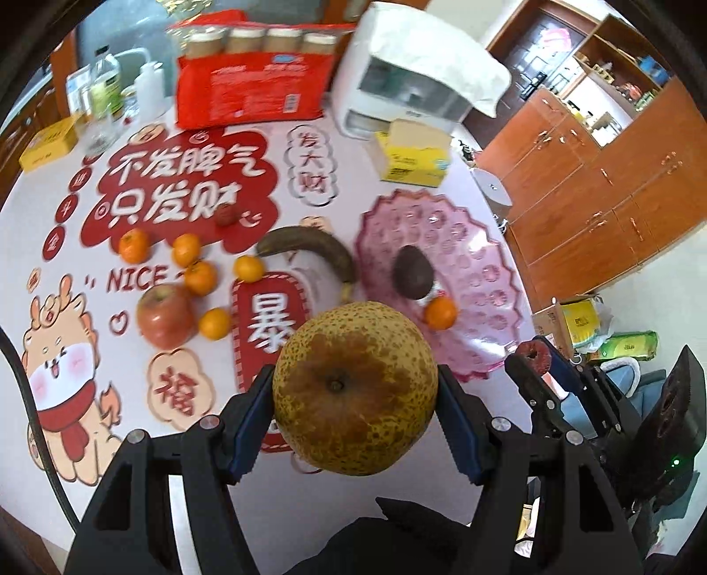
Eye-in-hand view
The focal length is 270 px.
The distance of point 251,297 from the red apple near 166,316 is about 11 cm.
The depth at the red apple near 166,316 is 21 cm.
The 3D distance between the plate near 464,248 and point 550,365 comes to 29 cm.
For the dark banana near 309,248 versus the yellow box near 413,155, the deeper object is the yellow box.
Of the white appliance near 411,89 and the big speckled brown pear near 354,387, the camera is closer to the big speckled brown pear.
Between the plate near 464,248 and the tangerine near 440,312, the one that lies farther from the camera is the plate.
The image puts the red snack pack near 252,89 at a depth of 34 cm.
